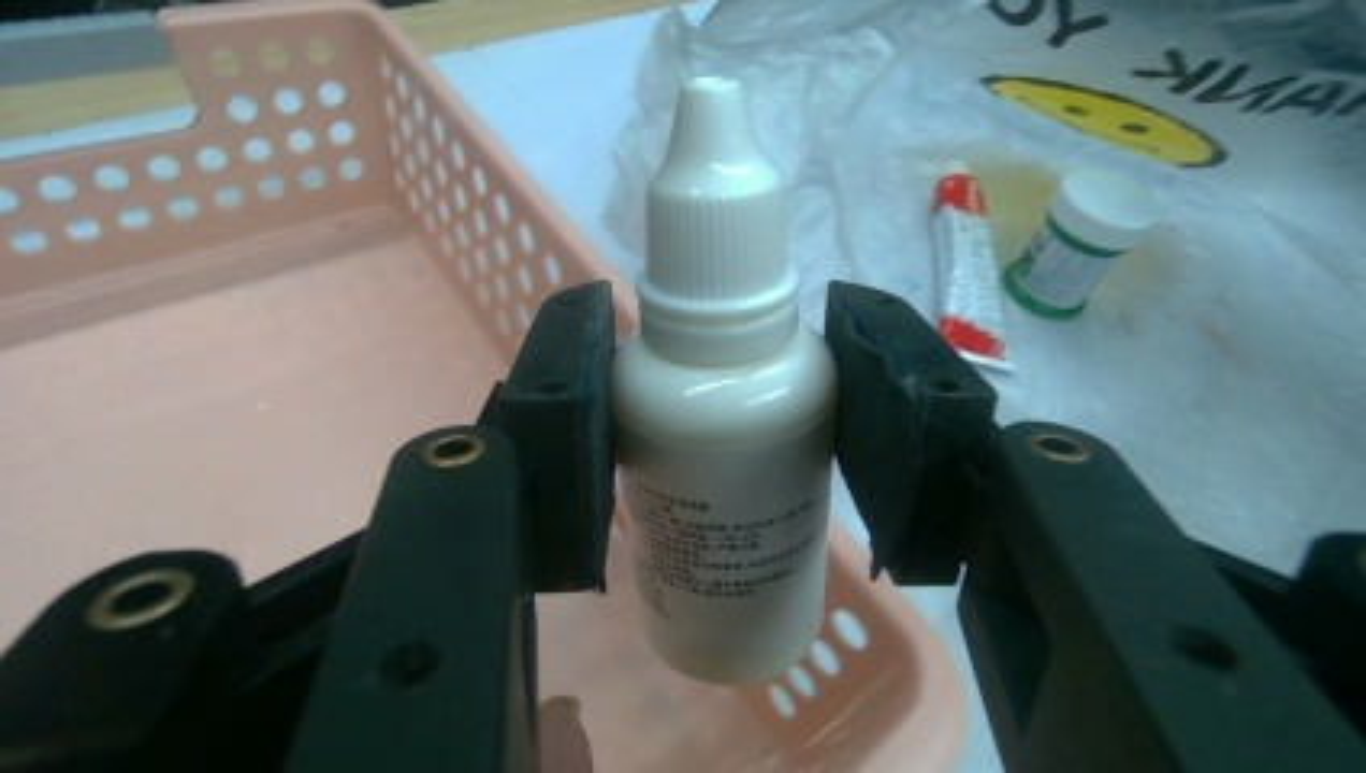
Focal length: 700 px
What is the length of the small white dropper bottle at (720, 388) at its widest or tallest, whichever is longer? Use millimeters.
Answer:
Somewhere around 91 millimeters.
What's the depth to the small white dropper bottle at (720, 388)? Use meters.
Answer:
The camera is 0.094 meters from the small white dropper bottle at (720, 388).
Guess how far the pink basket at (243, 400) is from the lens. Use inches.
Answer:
It's about 9.0 inches away.
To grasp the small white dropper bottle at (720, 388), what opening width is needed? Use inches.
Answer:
Around 1.2 inches across.
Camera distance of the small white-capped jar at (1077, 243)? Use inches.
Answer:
Roughly 11.5 inches.
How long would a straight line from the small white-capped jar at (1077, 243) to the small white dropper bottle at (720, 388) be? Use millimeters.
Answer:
Around 263 millimeters, point to point.
